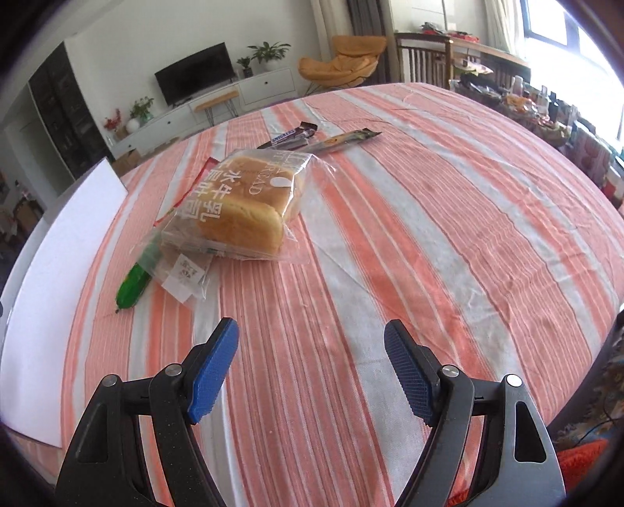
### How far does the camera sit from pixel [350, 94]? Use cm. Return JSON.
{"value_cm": 48.2}

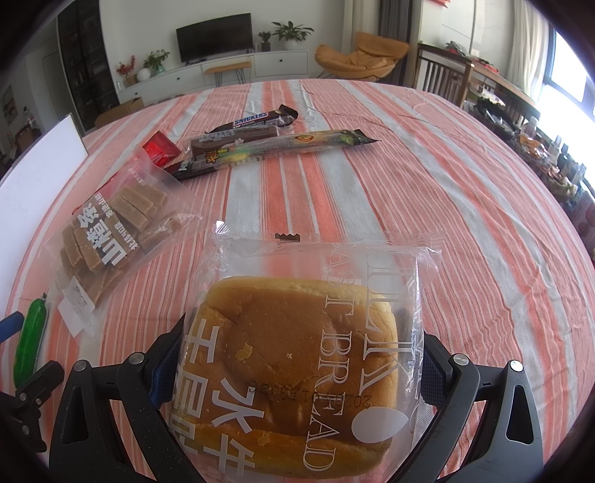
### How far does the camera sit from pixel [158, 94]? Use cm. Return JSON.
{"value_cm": 193.0}

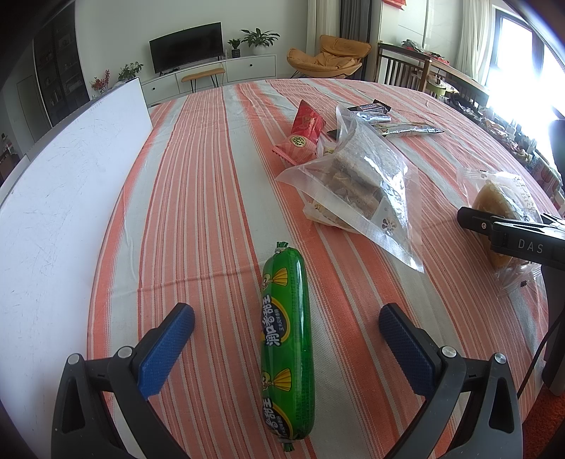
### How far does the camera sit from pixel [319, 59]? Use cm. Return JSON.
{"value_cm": 153.3}

